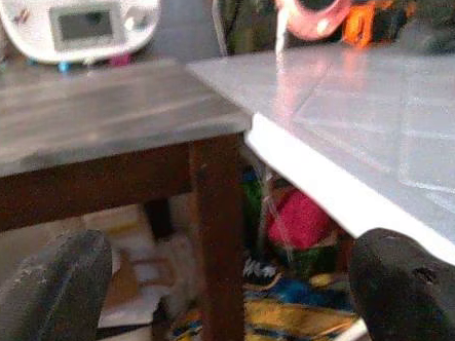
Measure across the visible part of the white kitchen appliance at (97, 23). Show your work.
Real span: about 26.8 cm
Opposite edges: (2, 23), (156, 23)
Apparent span = 156 - 2 = 154 px
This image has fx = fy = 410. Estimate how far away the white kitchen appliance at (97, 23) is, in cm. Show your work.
Distance from the camera = focal length * real span / apparent span = 410 * 26.8 / 154 = 71.4 cm
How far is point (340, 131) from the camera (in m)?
0.387
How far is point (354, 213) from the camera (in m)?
0.288
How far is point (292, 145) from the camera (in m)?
0.376
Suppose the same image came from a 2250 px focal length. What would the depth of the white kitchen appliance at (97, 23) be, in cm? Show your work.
Distance from the camera = focal length * real span / apparent span = 2250 * 26.8 / 154 = 391.6 cm
